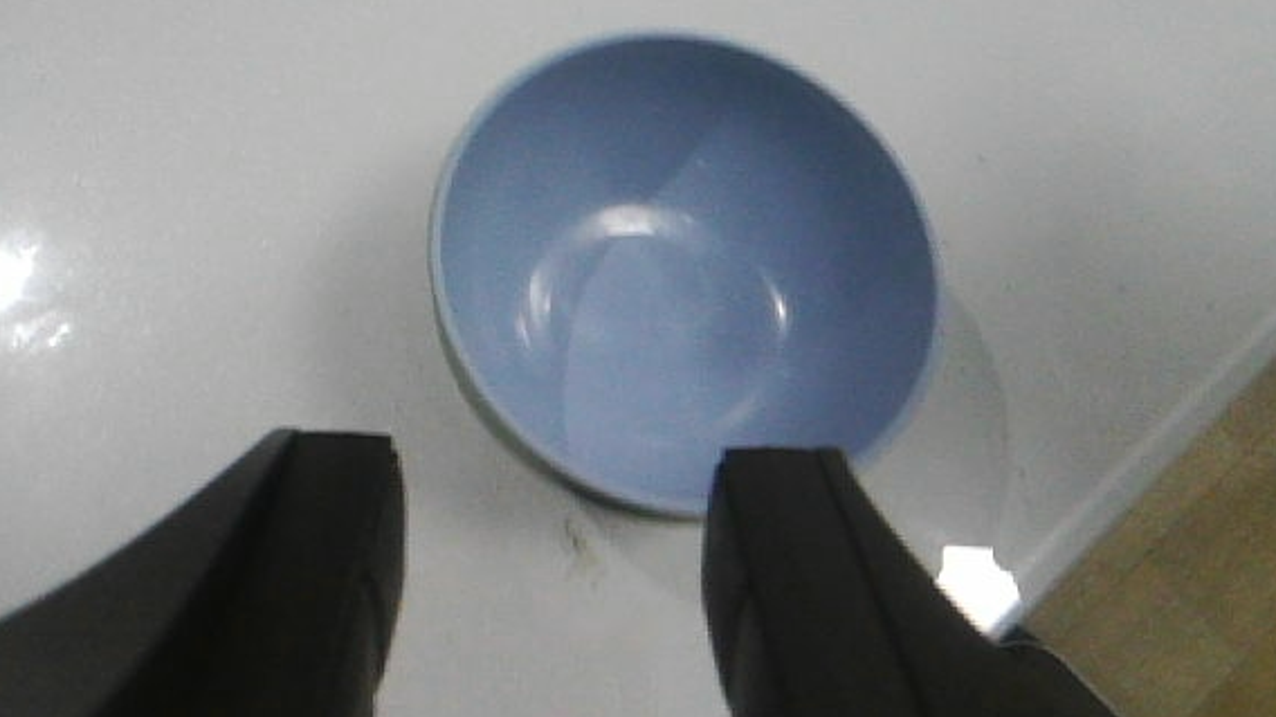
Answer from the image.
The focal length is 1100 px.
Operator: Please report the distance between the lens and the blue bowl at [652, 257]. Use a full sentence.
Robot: Judging by eye, the blue bowl at [652, 257] is 34.0 cm from the camera.
